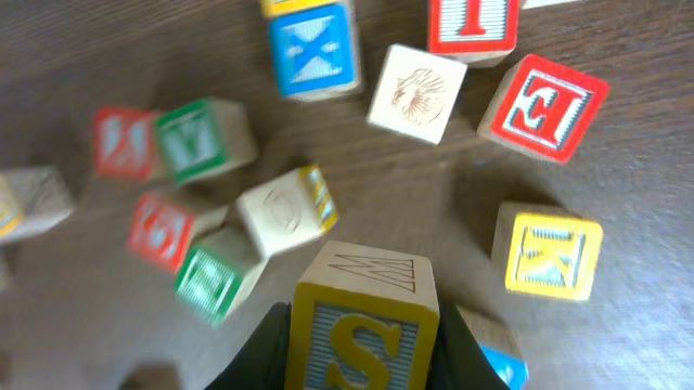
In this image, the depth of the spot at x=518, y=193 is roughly 0.16 m.
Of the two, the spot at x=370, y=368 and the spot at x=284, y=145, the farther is the spot at x=284, y=145.
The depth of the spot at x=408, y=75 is 0.13 m.
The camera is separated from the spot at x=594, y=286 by 0.16 m.
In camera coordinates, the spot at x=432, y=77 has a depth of 0.13 m.
